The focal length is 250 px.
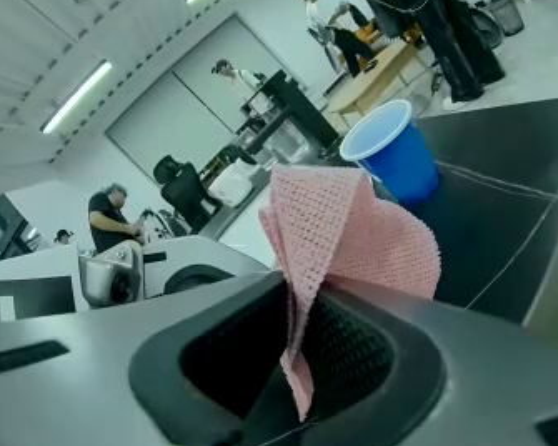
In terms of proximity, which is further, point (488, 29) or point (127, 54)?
point (127, 54)

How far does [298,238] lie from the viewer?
0.286 ft

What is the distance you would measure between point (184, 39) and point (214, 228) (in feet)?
14.52

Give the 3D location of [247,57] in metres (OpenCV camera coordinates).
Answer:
(-0.636, -3.013, 3.926)

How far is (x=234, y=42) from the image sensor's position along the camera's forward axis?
147.33 inches

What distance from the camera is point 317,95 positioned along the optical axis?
14.098 feet

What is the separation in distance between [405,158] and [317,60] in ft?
16.91

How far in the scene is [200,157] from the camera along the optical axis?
4404 mm

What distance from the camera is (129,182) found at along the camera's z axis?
4.15m

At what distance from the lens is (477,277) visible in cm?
14.5

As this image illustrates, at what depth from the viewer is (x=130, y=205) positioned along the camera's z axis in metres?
4.29

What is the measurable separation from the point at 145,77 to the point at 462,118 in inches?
188.57

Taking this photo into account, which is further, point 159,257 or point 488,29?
point 488,29

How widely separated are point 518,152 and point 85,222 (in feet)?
17.95

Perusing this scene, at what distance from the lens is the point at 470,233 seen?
0.16 metres

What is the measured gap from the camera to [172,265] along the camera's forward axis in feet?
0.54

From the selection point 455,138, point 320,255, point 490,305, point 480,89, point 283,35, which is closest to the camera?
point 320,255

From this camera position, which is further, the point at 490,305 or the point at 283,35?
the point at 283,35

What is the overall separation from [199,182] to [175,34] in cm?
311.6

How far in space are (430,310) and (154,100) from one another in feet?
15.77

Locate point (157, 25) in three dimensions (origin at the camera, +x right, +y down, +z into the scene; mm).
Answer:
(-1938, -2834, 2801)

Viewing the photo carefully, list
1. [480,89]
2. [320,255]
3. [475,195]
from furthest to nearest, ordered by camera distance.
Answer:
1. [480,89]
2. [475,195]
3. [320,255]

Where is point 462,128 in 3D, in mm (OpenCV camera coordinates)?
(203, -92, 221)
